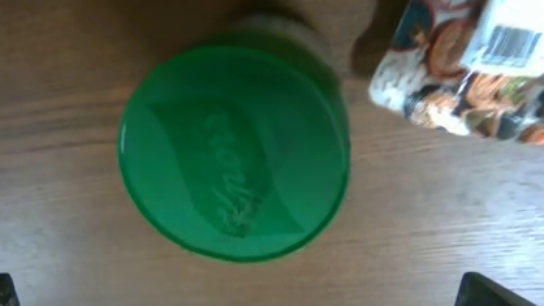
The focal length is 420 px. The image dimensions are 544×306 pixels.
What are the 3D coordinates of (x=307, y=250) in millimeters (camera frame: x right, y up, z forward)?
(18, -51, 225)

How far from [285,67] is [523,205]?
6.08 inches

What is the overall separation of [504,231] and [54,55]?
0.762ft

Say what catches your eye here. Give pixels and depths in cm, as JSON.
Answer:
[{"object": "lid", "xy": [233, 151], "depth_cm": 11.5}]

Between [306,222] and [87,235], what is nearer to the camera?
[306,222]

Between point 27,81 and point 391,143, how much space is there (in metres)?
0.182

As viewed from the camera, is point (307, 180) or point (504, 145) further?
point (504, 145)

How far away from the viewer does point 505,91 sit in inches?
6.56

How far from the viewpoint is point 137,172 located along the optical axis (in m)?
0.120

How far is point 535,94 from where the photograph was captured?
0.167 metres

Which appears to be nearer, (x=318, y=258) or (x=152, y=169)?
(x=152, y=169)

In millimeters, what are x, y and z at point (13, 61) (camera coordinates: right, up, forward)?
(-131, 46, 202)

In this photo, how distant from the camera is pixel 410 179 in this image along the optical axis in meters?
0.203

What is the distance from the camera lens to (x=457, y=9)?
152 mm

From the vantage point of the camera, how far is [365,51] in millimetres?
182

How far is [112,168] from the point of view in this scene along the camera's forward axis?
0.220m

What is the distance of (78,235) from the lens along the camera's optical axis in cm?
24.0

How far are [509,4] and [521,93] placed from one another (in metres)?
0.040
